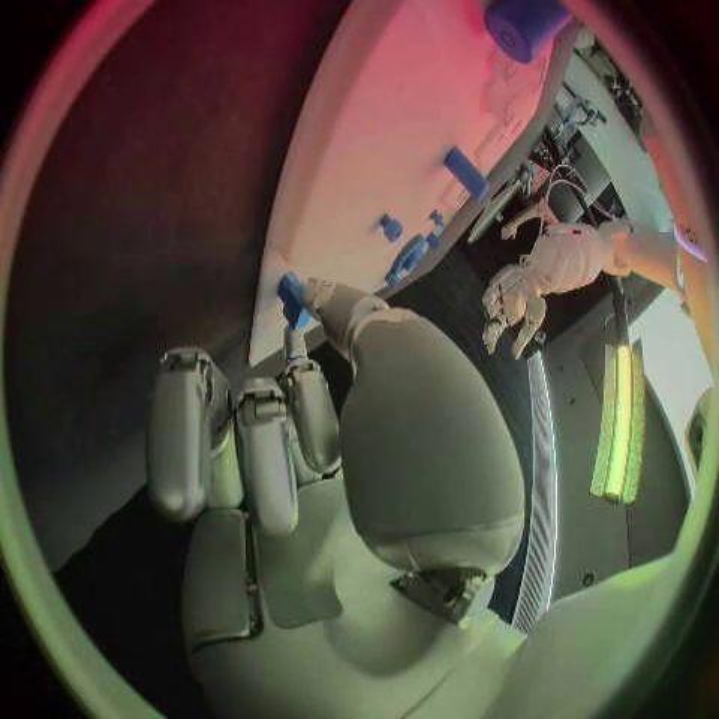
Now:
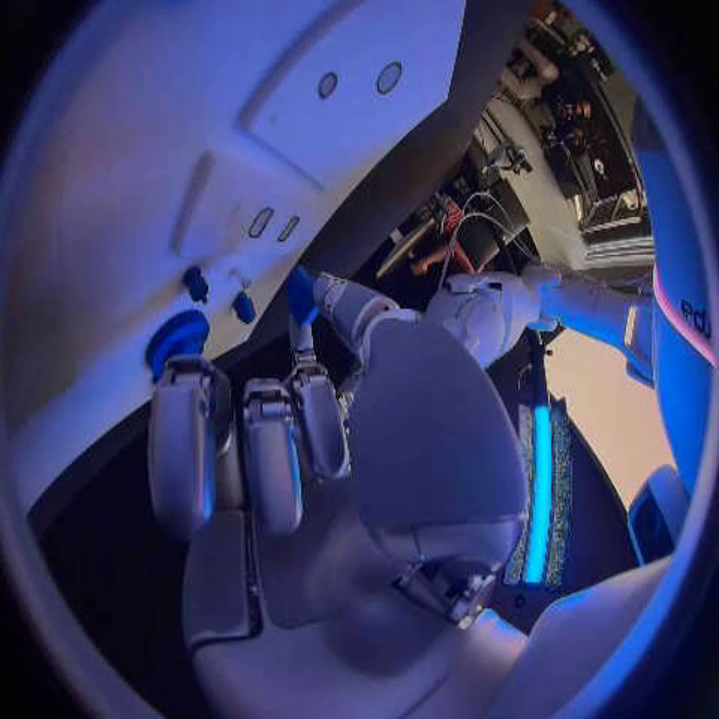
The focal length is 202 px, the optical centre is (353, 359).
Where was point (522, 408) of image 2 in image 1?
[607, 347]
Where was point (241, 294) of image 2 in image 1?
[432, 234]
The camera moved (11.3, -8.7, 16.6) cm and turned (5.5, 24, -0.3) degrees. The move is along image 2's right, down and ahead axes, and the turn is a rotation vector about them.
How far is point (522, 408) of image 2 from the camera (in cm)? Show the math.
Same point in image 1: (607, 347)
Lens distortion: too large to triangulate
Estimated depth ≈ 43.9 cm
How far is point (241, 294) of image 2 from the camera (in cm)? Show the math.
Same point in image 1: (432, 234)
Lens distortion: too large to triangulate
Estimated depth ≈ 18.9 cm
